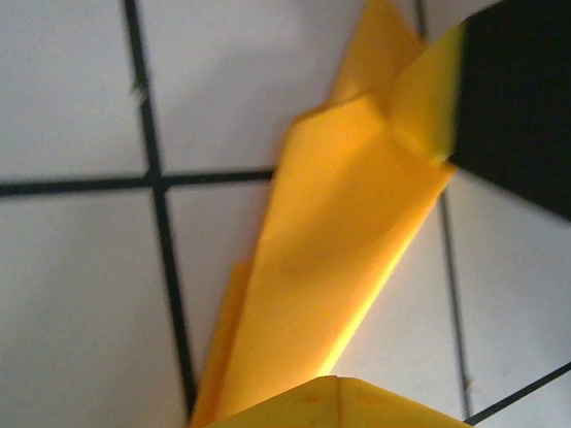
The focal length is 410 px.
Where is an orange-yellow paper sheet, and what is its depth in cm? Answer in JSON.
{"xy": [365, 170], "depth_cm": 13.2}
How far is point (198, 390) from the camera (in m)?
0.105
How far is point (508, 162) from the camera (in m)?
0.097
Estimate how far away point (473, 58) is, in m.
0.098
